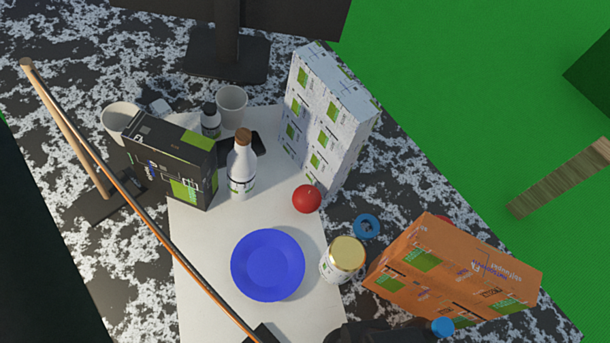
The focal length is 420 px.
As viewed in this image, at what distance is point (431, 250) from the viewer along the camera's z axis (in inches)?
25.07

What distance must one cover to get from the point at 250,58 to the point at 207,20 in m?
0.154

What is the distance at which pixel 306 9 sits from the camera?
980 mm

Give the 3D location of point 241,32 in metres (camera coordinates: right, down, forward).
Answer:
(-0.180, -0.393, 1.188)

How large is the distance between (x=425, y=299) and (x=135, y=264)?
57.3 centimetres

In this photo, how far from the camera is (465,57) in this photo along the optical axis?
8.644 feet

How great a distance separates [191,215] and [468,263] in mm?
566

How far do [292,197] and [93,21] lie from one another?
2.398ft

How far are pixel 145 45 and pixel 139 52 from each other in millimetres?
28

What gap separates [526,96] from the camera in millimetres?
2555

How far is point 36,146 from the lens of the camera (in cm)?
93.0

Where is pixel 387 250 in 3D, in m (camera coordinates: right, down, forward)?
(0.158, 0.153, 0.812)

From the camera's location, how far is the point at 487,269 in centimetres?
63.5

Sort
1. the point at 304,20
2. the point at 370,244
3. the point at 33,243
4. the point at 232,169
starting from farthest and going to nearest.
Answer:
the point at 33,243 > the point at 304,20 > the point at 370,244 > the point at 232,169

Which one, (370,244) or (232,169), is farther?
(370,244)

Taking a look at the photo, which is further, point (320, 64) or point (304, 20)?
point (304, 20)

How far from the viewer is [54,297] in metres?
1.095

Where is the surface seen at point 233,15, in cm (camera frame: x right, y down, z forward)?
(-16.6, -36.2, 97.4)

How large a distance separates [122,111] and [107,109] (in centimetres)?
3.7

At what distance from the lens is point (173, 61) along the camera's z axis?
3.612 feet

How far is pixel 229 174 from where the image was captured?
850 mm

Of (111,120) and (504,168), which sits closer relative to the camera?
(111,120)

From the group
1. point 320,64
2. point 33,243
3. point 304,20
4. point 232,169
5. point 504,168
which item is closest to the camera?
point 320,64
